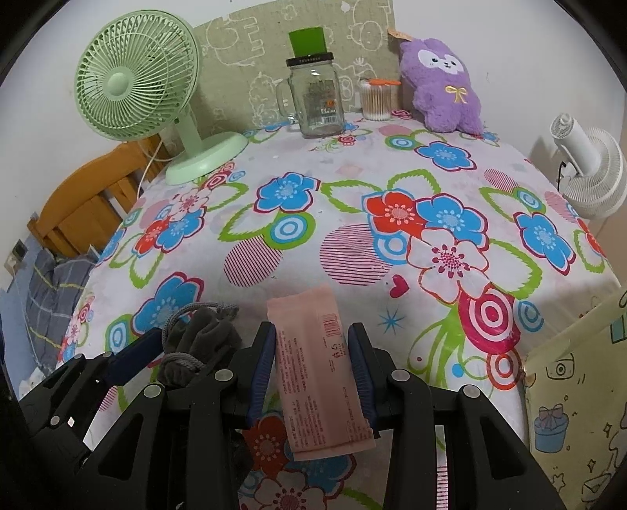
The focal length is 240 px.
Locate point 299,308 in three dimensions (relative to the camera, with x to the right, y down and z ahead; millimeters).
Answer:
(-7, 22, 131)

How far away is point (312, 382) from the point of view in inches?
4.16

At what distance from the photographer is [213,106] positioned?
40.2 cm

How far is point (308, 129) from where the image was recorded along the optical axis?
33.3 cm

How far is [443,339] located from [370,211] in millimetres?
130

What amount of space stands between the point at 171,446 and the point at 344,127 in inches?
16.46

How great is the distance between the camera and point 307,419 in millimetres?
97

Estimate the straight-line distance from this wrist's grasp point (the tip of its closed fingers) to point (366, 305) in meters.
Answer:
0.05

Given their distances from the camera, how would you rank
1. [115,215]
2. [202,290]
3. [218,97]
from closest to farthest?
[202,290], [218,97], [115,215]

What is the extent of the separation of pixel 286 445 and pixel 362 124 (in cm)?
44.6

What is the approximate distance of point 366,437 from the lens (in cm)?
8.9

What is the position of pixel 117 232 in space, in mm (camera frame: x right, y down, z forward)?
(-328, -61, 308)

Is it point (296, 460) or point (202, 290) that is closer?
point (296, 460)

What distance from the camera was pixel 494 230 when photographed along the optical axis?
0.567ft

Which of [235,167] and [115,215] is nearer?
[235,167]

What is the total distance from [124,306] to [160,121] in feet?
0.84

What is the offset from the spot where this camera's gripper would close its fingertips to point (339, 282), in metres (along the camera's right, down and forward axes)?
(0.019, -0.027, 0.043)

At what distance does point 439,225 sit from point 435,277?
0.189 ft

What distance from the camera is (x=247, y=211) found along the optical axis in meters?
0.25

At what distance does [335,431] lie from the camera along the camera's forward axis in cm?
9.2

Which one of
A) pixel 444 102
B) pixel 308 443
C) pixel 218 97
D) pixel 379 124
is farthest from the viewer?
pixel 218 97

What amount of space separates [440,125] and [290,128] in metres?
0.27

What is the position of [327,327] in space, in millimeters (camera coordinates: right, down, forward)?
(8, 30, 121)

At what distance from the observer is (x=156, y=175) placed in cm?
46.7

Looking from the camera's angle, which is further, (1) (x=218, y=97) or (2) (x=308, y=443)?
(1) (x=218, y=97)

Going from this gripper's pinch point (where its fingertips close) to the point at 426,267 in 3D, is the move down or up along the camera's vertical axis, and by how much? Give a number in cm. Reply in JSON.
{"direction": "up", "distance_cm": 3.7}

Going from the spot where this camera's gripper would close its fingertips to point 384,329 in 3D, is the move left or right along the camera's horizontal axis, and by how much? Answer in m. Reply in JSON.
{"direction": "right", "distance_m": 0.044}
